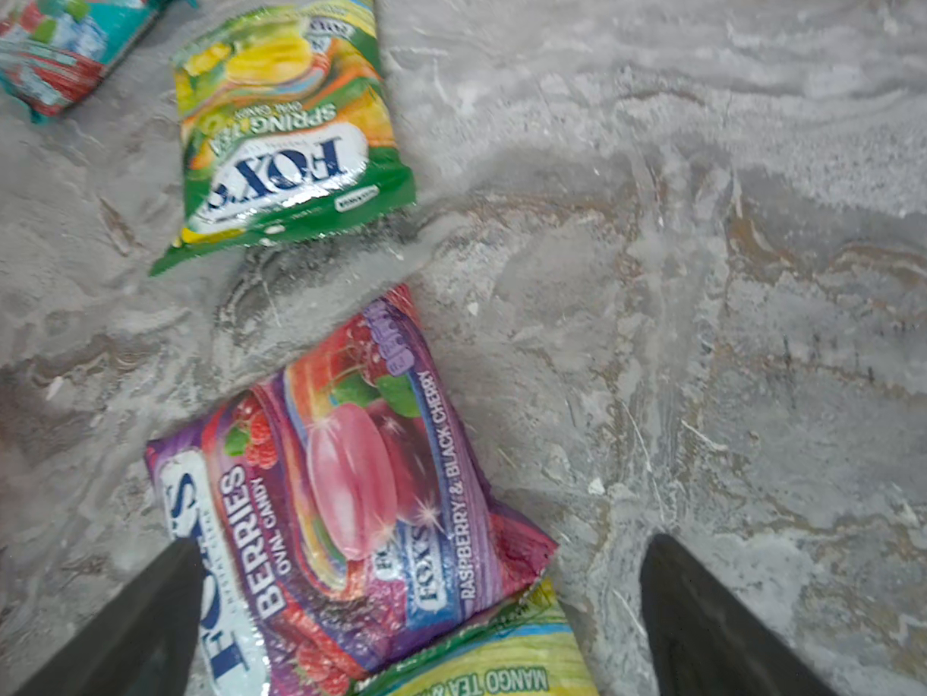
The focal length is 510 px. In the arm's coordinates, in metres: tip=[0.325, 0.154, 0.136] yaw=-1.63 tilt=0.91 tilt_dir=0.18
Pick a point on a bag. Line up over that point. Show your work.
Bag: pixel (326, 489)
Spot straight below the gripper: (492, 538)
Gap right in the picture ≈ -0.061 m
Gap up in the picture ≈ 0.015 m
Picture right, in the arm's axes = (cos(yaw), sin(yaw)) = (cos(-1.63), sin(-1.63)) = (-0.059, -0.998)
Picture up, in the arm's axes = (-sin(yaw), cos(yaw)) = (0.998, -0.059)
Move = gap right * picture right + gap up * picture up = -0.061 * (-0.059, -0.998) + 0.015 * (0.998, -0.059) = (0.019, 0.060) m
New position = tip + move = (0.325, 0.154) + (0.019, 0.060) = (0.344, 0.214) m
Distance to move = sqrt(0.019^2 + 0.060^2) = 0.063 m
Already lined up (within 0.02 m)? 0.063 >= 0.02, so no
